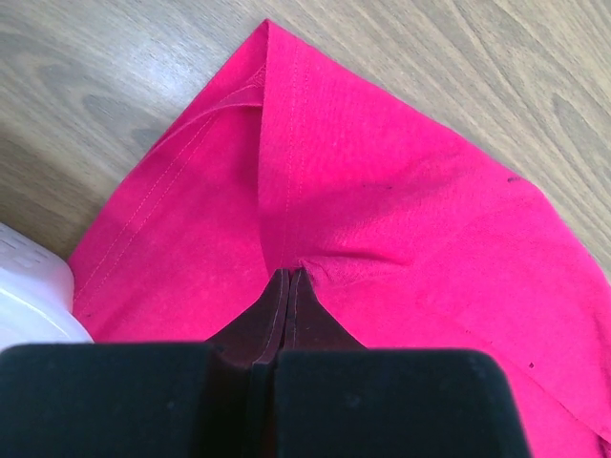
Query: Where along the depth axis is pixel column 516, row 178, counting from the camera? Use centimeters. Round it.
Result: Around 24 cm.
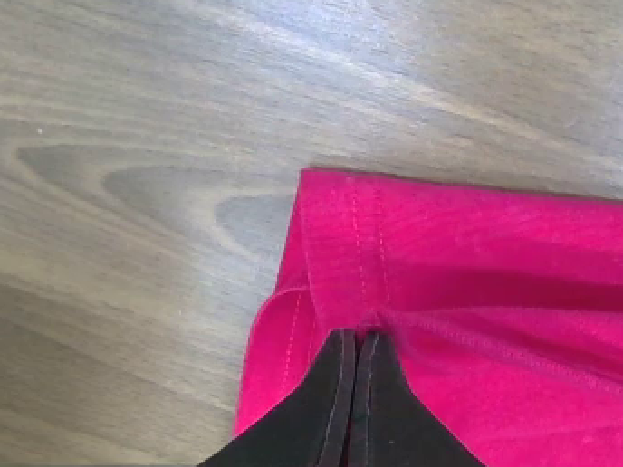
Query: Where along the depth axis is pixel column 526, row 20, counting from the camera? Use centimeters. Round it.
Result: Around 19 cm.
